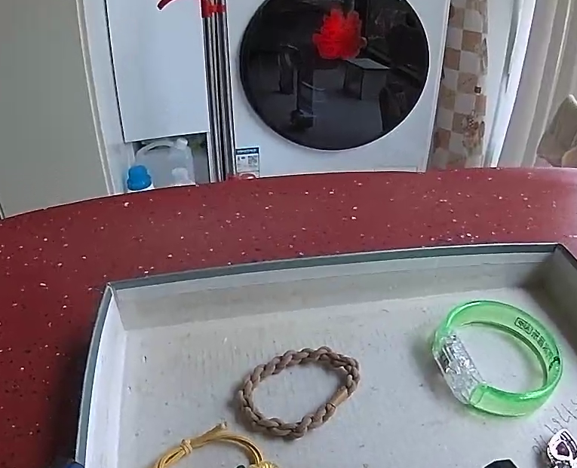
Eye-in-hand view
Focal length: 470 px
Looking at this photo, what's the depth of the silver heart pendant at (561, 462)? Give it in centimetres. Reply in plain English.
The camera is separated from the silver heart pendant at (561, 462) by 17.3 centimetres.

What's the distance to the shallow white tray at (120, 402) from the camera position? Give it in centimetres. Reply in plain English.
The shallow white tray at (120, 402) is at a depth of 21.1 centimetres.

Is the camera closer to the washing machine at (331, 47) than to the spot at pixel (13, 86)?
no

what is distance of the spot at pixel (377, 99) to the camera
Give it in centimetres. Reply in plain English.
Seen from the camera, the spot at pixel (377, 99) lies at a depth of 121.2 centimetres.

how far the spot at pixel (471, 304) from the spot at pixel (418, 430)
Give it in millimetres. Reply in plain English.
The distance from the spot at pixel (471, 304) to the spot at pixel (418, 430) is 86 millimetres.

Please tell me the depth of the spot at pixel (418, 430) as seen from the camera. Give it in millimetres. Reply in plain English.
Along the camera's viewing axis, the spot at pixel (418, 430) is 198 millimetres out.

